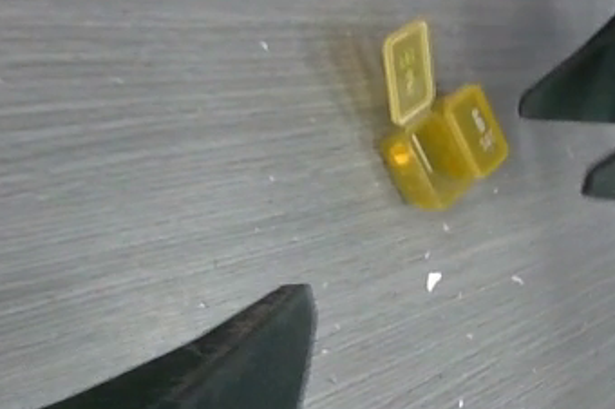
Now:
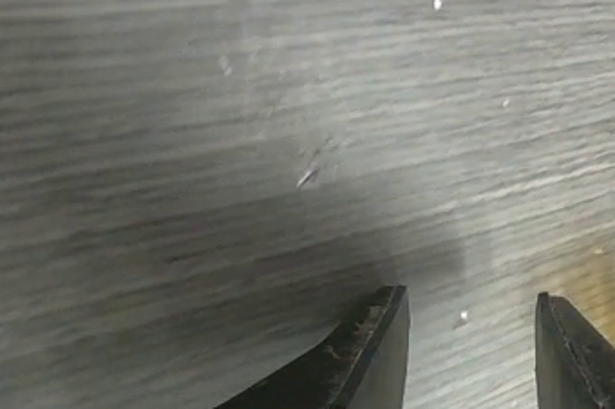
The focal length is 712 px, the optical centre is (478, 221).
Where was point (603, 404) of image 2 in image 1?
on the gripper
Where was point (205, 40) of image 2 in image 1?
out of view
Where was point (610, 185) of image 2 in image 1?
out of view
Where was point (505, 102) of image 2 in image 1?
out of view
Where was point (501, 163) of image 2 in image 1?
out of view
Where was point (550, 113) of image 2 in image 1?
out of view
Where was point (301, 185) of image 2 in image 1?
out of view
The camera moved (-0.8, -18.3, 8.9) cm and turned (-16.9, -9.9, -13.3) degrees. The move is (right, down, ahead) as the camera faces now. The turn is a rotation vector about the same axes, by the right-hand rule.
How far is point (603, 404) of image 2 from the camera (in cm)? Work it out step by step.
In image 1: it moves with the camera, so can't triangulate
Estimated depth ≈ 8.5 cm
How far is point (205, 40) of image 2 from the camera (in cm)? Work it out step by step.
In image 1: out of view, so can't triangulate
Estimated depth ≈ 11.3 cm
